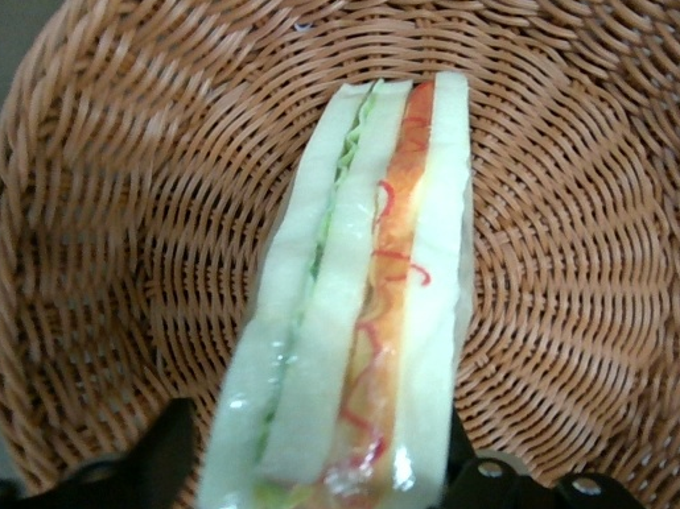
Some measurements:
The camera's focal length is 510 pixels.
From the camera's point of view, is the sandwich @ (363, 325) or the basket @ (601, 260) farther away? basket
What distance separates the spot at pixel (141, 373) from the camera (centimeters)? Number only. 21.2
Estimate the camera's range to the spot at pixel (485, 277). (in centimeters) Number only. 20.3
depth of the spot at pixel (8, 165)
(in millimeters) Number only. 168
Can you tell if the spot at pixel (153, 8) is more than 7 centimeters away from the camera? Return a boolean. true
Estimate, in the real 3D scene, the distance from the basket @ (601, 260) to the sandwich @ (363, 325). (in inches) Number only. 4.7
